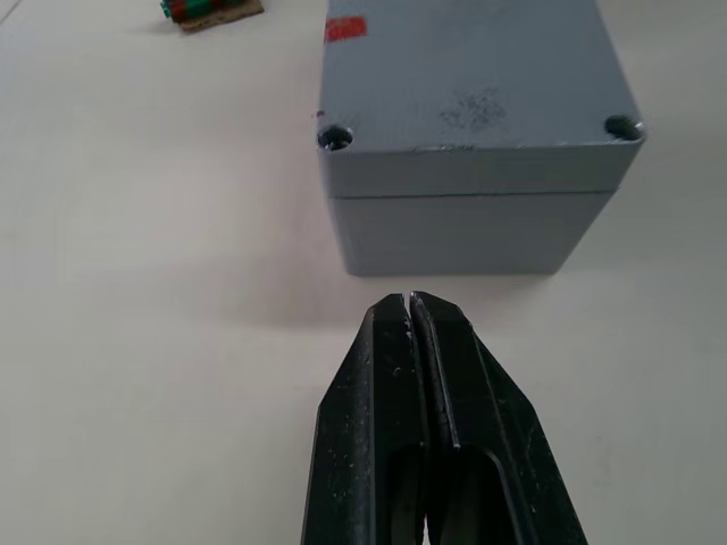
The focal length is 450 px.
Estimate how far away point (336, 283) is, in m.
0.15
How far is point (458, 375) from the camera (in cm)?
6.5
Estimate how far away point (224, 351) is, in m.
0.14
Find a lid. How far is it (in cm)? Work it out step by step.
Pixel: (477, 86)
Opposite edges: (322, 78), (619, 70)
Size in pixels = √((619 − 322)² + (78 − 70)²) = 297 px
True size ≈ 7.3 cm
Depth = focal length × true size / size in pixels = 450 × 7.3 / 297 = 11.1 cm
